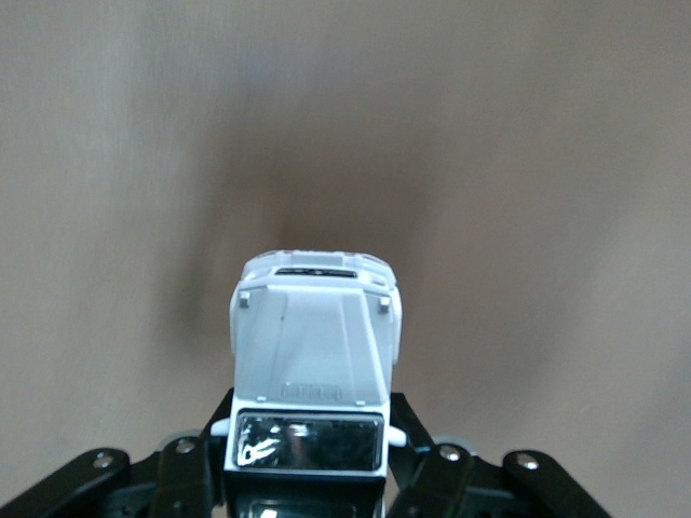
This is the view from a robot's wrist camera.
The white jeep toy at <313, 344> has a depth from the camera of 11cm.
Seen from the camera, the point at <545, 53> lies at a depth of 18cm.
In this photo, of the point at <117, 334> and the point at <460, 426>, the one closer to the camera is the point at <117, 334>.
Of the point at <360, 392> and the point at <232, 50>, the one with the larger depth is the point at <232, 50>.
